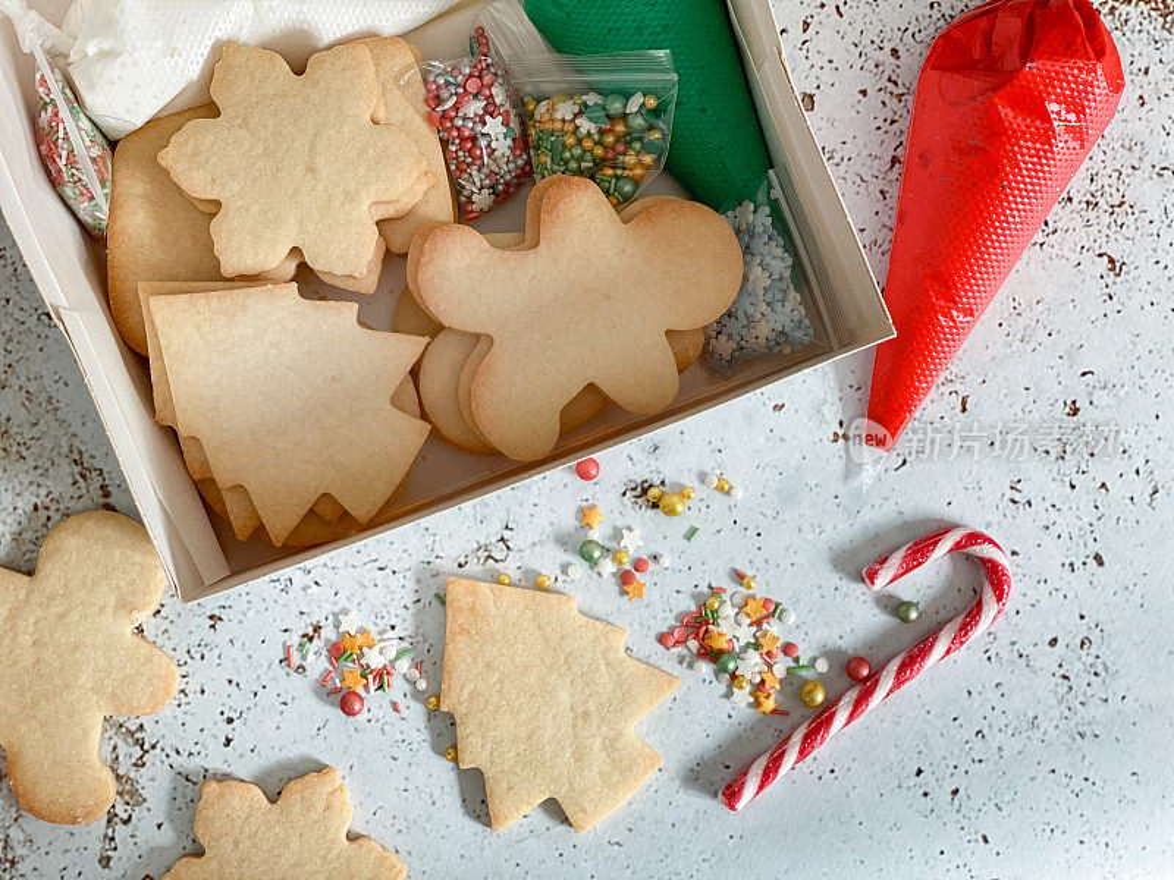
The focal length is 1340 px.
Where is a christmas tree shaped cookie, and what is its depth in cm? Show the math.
Pixel: (289, 398)
Edge pixels: (146, 301), (401, 477)
Span in pixels = sqrt((401 - 146)^2 + (477 - 301)^2) = 310 px
Real span ≈ 9.8 cm
Depth = focal length * real span / span in pixels = 1340 * 9.8 / 310 = 42.4 cm
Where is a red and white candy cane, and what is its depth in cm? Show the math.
Pixel: (892, 666)
Edge pixels: (734, 810), (995, 543)
Span in pixels = sqrt((995 - 734)^2 + (810 - 543)^2) = 373 px
Real span ≈ 12.7 cm
Depth = focal length * real span / span in pixels = 1340 * 12.7 / 373 = 45.6 cm
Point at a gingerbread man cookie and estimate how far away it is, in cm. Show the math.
Pixel: (575, 304)
Edge pixels: (440, 321), (740, 251)
Span in pixels = sqrt((740 - 440)^2 + (321 - 251)^2) = 308 px
Real span ≈ 9.7 cm
Depth = focal length * real span / span in pixels = 1340 * 9.7 / 308 = 42.2 cm
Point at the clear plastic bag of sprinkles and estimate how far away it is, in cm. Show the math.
Pixel: (762, 286)
Edge pixels: (756, 357), (772, 175)
Span in pixels = sqrt((772 - 756)^2 + (357 - 175)^2) = 183 px
Real span ≈ 5.9 cm
Depth = focal length * real span / span in pixels = 1340 * 5.9 / 183 = 43.2 cm
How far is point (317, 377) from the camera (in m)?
0.423
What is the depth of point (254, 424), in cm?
42.1
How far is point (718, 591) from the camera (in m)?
0.461
